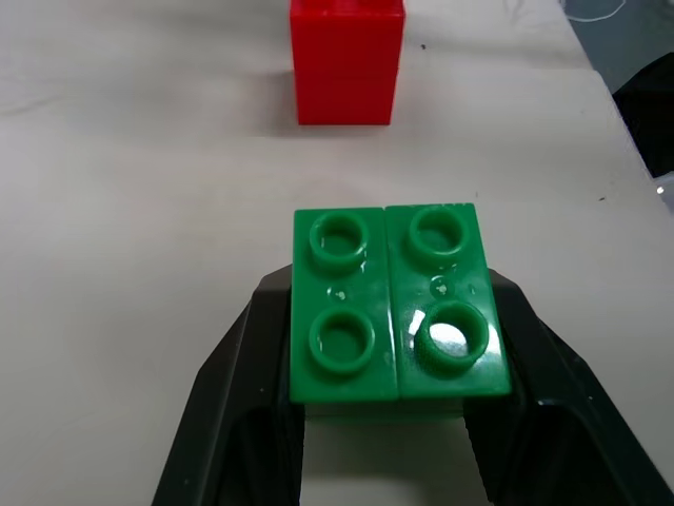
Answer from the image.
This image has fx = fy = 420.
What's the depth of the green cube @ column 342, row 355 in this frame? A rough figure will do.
Approximately 7 centimeters.
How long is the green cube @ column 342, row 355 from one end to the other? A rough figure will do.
Approximately 3 centimeters.
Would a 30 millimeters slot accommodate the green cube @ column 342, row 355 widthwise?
Yep.
